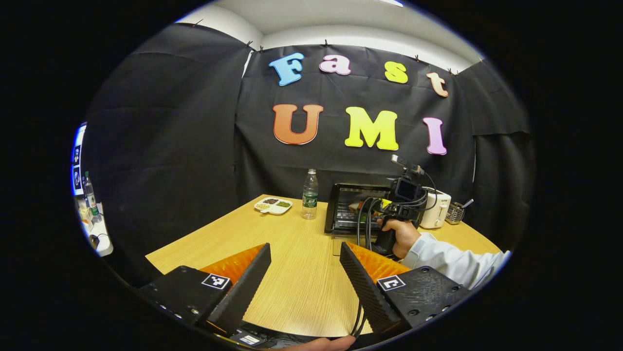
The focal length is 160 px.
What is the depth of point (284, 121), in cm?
87.2
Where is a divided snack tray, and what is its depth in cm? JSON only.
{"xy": [273, 205], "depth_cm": 66.0}
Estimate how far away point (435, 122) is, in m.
0.699
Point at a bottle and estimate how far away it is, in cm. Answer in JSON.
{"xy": [310, 186], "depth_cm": 57.9}
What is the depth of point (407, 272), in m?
0.066
